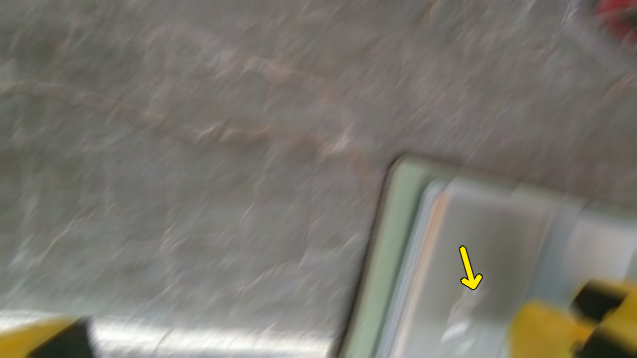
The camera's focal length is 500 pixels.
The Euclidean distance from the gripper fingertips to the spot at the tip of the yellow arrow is 11.0 centimeters.
